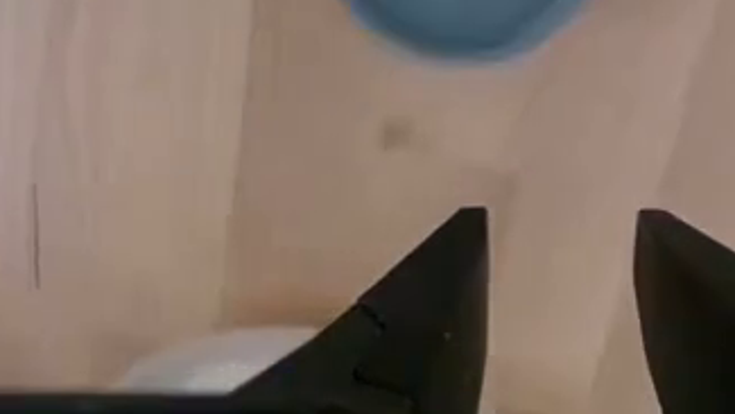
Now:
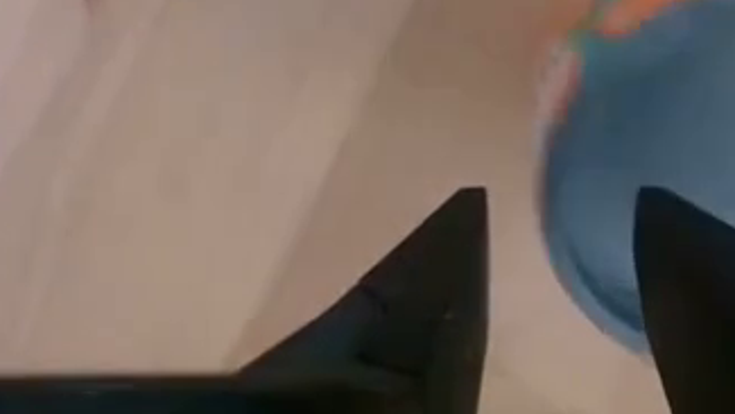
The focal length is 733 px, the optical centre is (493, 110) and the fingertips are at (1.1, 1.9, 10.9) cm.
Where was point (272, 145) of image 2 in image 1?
[206, 27]
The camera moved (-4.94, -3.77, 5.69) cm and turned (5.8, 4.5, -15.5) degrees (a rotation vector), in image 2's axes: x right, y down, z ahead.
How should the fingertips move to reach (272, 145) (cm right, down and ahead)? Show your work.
Same point in image 1: (206, 27)
Lens distortion: small
Corrected for the turn = (206, 27) rotated by (-5.8, -4.5, 15.5) degrees = (166, 16)
Shift in y = 16 − 145 = -129 px
Pixels from centre = 16 − 110 = -94 px
Depth = (focal length × move down − pixels from centre × move ahead) / shift = (733 × (-3.77) − (-94) × 5.69) / (-129) = (-2763.41 − (-534.86)) / (-129) = -2228.55 / (-129) = 17.3 cm
Right of the camera = (x − centre x) × depth / focal length = (272 − 493) × 17.3 / 733 = -5.2 cm
Down from the camera = (y − centre y) × depth / focal length = (145 − 110) × 17.3 / 733 = 0.8 cm
From the fingertips = (right, down, depth) − fingertips = (-5.2, 0.8, 17.3) − (1.1, 1.9, 10.9) = (-6.3, -1.1, 6.4) cm
Between the fingers? no
